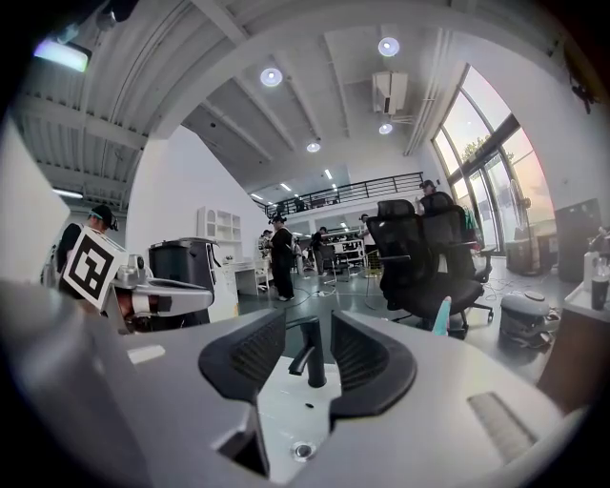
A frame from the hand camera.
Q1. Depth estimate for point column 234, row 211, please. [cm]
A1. 328 centimetres or so.

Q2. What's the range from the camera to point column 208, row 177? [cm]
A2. Roughly 262 centimetres.

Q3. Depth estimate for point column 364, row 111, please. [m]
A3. Approximately 4.04 metres.

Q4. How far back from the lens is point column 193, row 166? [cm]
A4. Close to 227 centimetres.

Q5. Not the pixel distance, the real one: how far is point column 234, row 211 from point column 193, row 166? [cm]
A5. About 138 centimetres.

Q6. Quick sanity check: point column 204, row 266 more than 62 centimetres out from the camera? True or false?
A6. True.

